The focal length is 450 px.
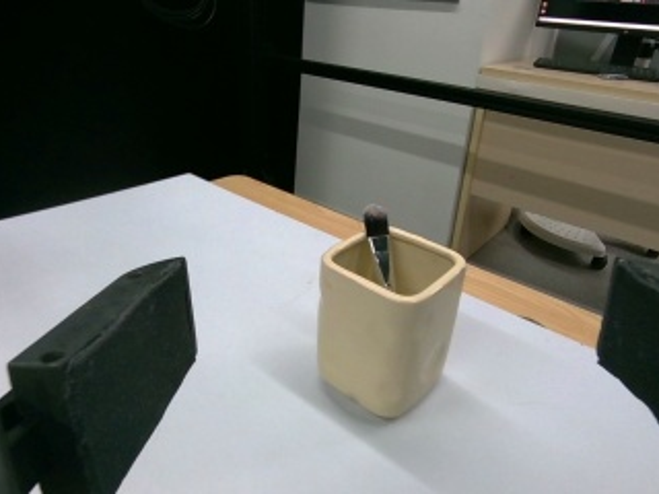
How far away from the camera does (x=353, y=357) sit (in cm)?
29.9

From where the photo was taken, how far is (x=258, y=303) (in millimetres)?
431

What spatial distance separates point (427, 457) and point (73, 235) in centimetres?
46.0

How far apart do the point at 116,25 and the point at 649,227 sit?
1667mm

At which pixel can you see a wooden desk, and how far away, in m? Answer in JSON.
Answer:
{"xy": [643, 155], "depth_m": 1.151}

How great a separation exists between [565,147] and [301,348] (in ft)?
3.995

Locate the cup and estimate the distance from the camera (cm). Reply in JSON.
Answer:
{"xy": [390, 318], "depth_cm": 26.5}

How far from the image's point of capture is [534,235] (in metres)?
2.023

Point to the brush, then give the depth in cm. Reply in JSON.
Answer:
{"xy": [379, 248], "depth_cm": 32.8}

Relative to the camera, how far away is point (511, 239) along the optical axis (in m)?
1.990

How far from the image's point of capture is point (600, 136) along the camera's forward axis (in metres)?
1.206

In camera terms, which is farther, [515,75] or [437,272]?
[515,75]

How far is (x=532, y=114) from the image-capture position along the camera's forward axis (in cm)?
102.0

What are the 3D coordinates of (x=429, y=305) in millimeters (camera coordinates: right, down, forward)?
(61, 35, 267)

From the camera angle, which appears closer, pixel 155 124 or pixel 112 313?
pixel 112 313

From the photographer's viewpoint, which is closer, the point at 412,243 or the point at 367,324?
the point at 367,324

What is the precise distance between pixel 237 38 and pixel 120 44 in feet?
1.238

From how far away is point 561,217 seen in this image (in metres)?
1.377

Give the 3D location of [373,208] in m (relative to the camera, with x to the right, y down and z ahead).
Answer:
(0.033, -0.028, 0.330)

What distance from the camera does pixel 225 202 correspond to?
63.9 centimetres
